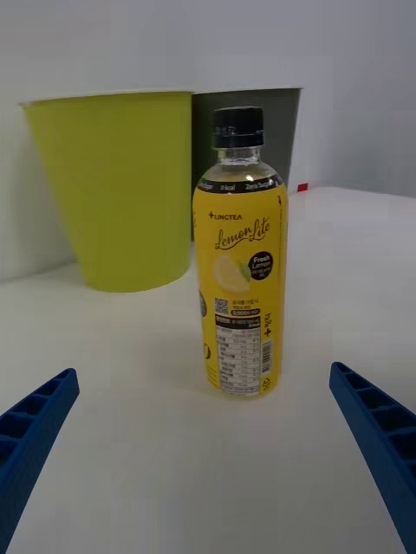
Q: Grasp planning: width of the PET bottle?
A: 6.0cm
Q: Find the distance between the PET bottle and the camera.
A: 21.3cm
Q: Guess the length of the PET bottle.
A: 20.1cm
